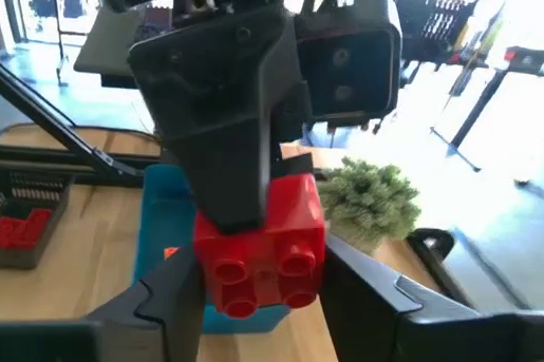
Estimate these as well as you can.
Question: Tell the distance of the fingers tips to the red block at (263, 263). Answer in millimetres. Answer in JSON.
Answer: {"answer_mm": 17}

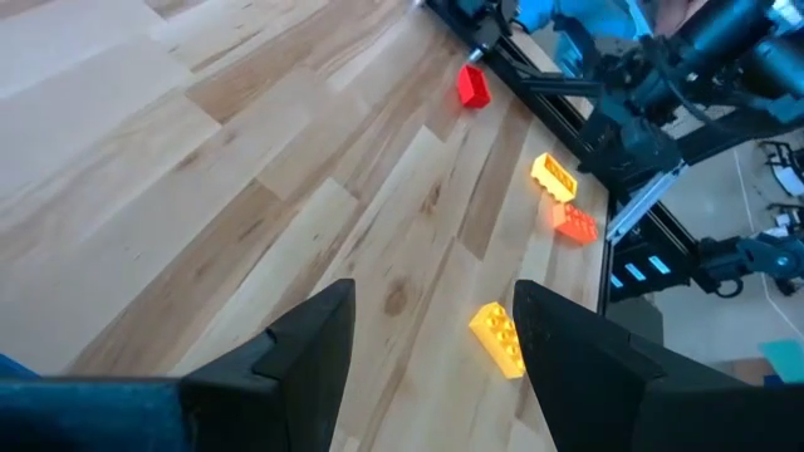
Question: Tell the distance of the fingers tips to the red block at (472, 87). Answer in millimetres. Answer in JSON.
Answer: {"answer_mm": 438}

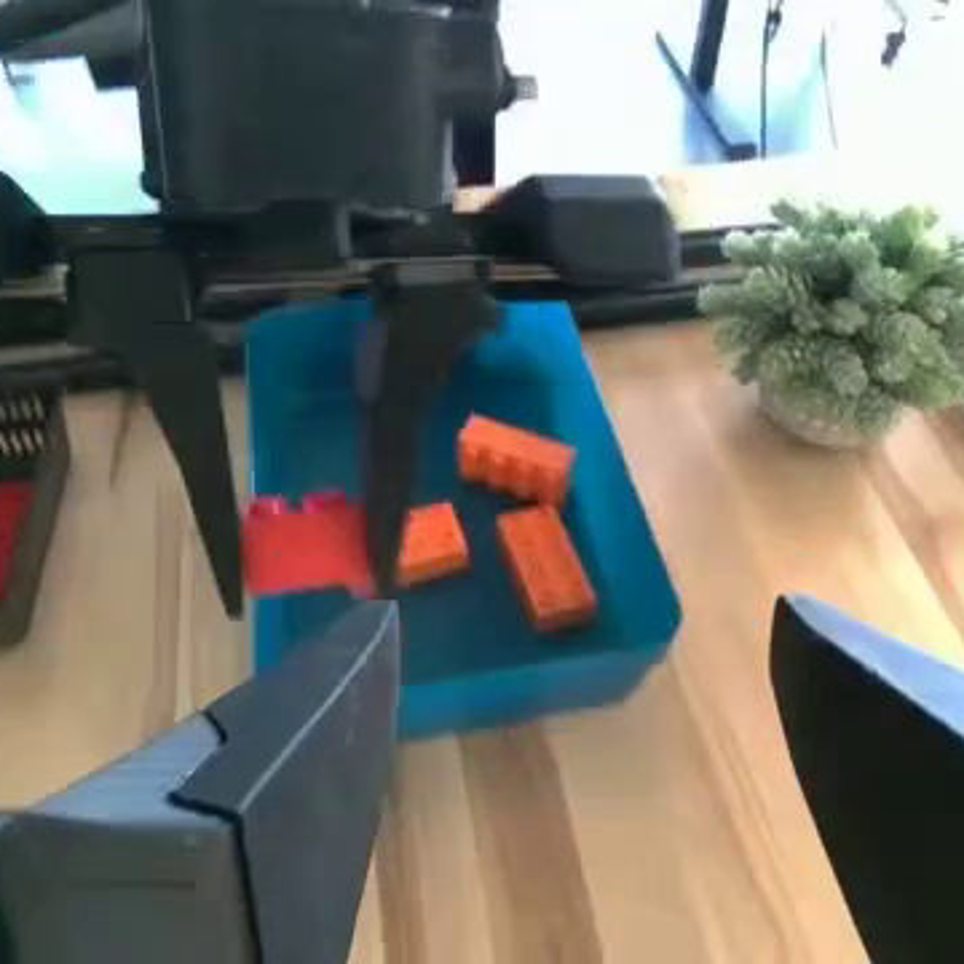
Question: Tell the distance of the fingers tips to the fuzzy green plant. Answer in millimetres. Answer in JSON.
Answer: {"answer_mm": 392}

